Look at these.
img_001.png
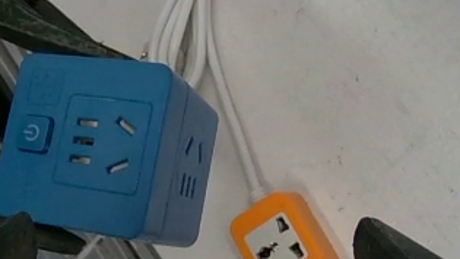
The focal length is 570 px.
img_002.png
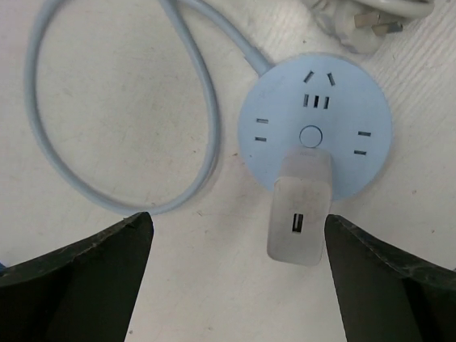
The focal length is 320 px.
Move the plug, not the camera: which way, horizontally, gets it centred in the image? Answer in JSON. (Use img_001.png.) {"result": "right"}
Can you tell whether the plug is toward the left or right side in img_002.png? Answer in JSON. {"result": "right"}
